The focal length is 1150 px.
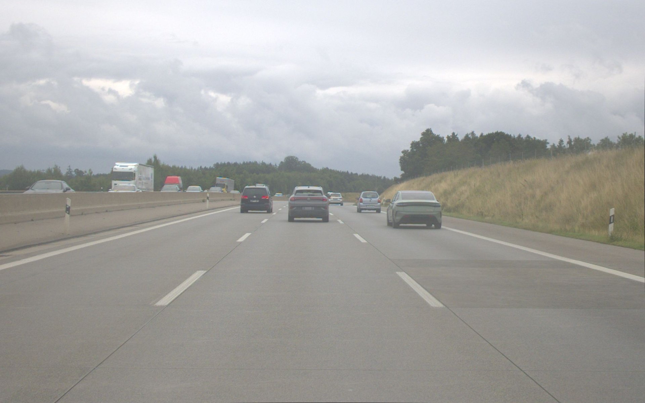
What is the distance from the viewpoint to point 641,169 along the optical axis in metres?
54.0

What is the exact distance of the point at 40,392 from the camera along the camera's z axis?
842 centimetres

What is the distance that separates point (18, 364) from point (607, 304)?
27.5 feet

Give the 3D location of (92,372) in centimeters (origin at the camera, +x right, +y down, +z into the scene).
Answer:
(-184, 141, 933)

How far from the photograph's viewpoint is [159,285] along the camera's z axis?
1722cm

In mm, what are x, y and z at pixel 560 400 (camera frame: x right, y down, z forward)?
(1757, 1473, 8420)

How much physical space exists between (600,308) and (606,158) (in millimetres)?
52624

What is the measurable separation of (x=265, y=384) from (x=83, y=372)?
157cm

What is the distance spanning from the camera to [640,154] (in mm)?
57670

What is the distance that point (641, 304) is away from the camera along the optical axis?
15.3 m

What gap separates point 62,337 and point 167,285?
5819 mm

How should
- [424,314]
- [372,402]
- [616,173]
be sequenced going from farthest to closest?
[616,173] > [424,314] > [372,402]

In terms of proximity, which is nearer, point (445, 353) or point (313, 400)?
point (313, 400)

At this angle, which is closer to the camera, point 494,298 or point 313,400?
point 313,400

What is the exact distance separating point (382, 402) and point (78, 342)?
3.99m

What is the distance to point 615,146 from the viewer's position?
6307 centimetres

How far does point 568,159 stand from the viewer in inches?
2889

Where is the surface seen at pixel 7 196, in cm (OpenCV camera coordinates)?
(-923, -2, 3401)

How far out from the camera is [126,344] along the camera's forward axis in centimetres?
1095

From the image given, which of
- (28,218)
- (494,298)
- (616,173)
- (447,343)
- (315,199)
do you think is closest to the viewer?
(447,343)

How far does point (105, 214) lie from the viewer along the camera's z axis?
46.7 metres

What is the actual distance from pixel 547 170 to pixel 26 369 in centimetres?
7273

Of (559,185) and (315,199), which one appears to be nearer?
(315,199)
